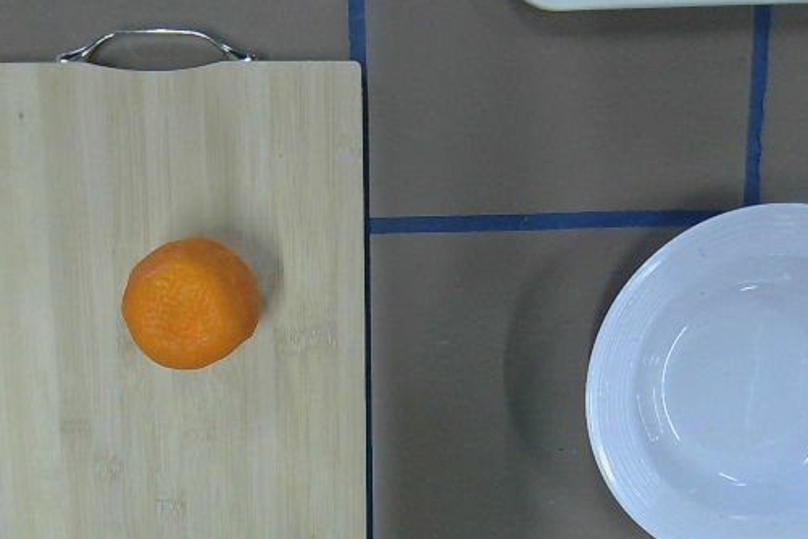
Q: What's the actual width across the orange? A rough figure will do. Reply in plain English.
A: 0.07m or so.
Q: What's the distance to the orange from the camera position? A rough figure will do. Reply in plain English.
A: 0.39m.
